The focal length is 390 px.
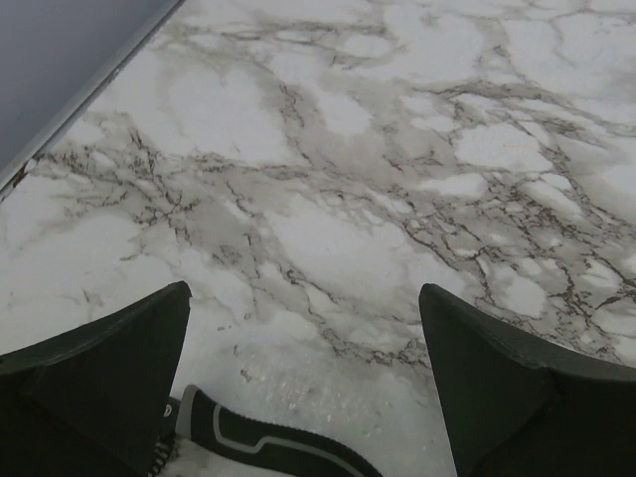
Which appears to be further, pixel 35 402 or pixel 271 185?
pixel 271 185

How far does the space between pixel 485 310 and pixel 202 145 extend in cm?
19.1

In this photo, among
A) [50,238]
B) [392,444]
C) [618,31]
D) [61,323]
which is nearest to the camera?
[392,444]

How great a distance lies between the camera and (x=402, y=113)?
0.844ft

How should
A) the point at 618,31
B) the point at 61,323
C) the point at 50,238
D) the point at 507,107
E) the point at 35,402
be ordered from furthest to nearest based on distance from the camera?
1. the point at 618,31
2. the point at 507,107
3. the point at 50,238
4. the point at 61,323
5. the point at 35,402

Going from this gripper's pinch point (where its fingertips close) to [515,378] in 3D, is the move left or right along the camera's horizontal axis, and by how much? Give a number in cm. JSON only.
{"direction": "right", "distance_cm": 4.5}

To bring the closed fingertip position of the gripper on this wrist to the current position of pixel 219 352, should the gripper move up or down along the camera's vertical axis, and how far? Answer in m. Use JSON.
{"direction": "down", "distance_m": 0.033}

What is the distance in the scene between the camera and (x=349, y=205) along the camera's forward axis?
0.224 m

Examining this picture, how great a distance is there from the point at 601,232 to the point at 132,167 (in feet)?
0.908

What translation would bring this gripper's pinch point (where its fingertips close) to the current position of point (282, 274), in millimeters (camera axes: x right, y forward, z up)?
(-13, 55, 2)

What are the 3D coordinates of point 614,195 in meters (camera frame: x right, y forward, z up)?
(0.173, 0.227, 0.028)

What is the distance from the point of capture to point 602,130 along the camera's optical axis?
0.251 m

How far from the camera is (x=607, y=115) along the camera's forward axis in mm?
257

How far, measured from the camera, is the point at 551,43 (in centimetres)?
29.2

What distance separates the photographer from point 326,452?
158 millimetres

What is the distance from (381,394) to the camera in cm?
17.7

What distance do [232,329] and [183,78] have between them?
188 mm

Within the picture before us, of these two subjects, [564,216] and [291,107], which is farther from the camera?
[291,107]

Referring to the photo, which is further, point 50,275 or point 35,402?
point 50,275

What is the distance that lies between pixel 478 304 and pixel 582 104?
172mm

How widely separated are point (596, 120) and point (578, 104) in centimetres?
1.6

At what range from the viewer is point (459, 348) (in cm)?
10.7

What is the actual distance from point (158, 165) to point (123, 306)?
0.296 feet

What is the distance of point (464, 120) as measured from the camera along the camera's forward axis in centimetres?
25.5

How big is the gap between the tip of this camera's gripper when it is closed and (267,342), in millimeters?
52

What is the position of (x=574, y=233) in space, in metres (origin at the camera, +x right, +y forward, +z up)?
(0.142, 0.215, 0.006)

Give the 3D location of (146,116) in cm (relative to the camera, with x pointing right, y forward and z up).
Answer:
(-11.6, 25.7, 8.4)
